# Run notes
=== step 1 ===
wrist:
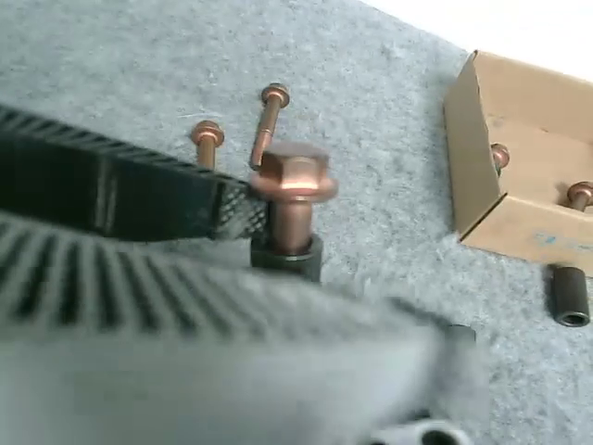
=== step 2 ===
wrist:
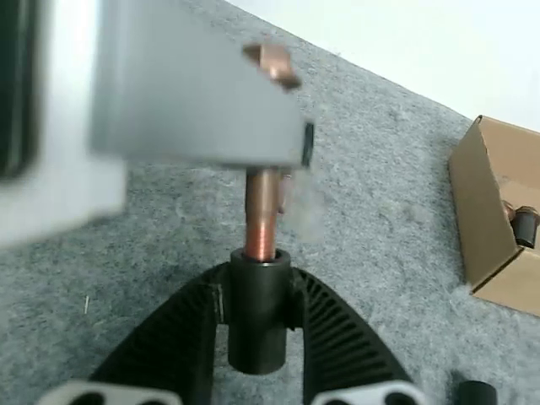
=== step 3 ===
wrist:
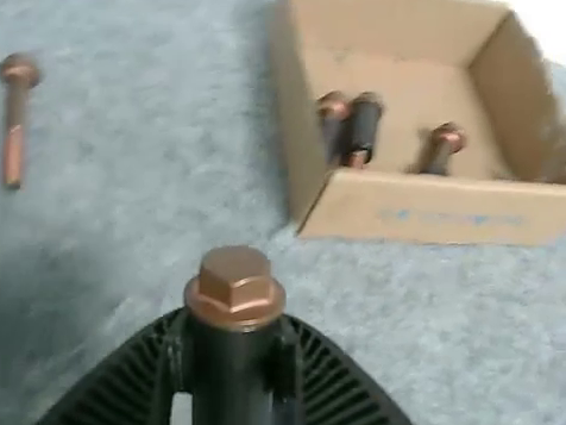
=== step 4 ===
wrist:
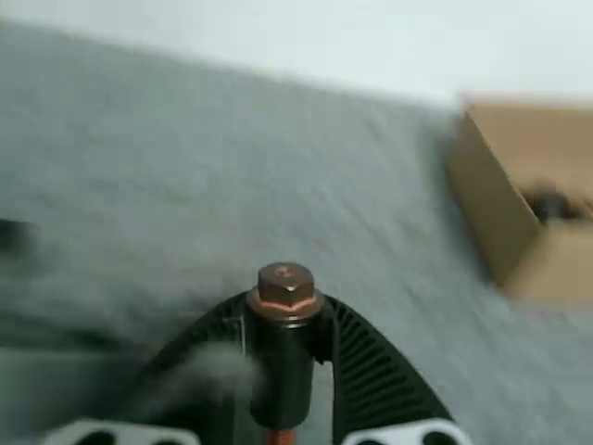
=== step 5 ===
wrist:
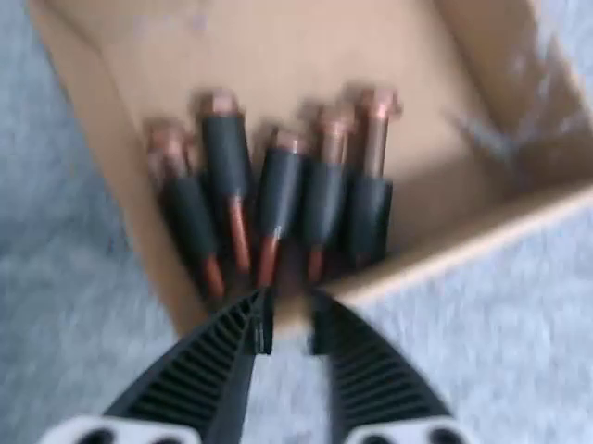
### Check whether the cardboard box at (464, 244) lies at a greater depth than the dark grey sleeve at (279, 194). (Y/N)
N.

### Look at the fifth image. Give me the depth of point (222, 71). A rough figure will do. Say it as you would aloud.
Nineteen centimetres.

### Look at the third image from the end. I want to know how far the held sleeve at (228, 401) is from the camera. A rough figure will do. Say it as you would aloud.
Eleven centimetres.

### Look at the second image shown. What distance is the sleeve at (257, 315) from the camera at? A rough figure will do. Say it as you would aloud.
Eleven centimetres.

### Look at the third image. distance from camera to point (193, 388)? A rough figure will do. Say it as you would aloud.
Eleven centimetres.

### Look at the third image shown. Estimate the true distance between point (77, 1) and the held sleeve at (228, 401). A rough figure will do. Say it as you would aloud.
Thirty centimetres.

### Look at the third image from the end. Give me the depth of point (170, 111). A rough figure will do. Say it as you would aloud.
Thirty centimetres.

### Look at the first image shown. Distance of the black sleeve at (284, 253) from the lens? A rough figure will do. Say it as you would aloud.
Ten centimetres.

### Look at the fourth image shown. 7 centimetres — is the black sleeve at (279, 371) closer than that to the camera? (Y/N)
N.

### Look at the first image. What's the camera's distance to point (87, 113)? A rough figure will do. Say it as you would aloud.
Twenty-seven centimetres.

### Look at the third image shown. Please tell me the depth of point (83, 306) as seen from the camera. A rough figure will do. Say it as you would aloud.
Twenty-two centimetres.

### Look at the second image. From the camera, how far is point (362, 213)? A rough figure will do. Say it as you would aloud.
Twenty-eight centimetres.

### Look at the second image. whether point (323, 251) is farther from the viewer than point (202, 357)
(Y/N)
Y.

